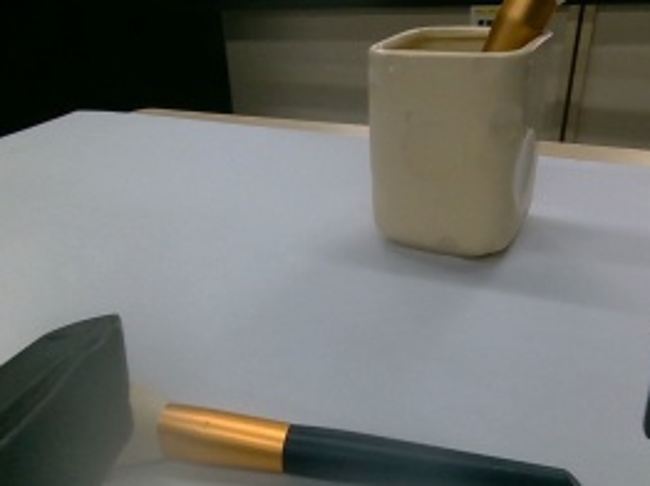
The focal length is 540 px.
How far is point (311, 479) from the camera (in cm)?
18.7
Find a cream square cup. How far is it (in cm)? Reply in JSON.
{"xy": [455, 92], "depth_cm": 25.2}
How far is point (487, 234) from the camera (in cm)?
28.7
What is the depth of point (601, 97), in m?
1.347
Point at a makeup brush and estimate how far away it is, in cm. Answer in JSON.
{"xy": [199, 435], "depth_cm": 18.8}
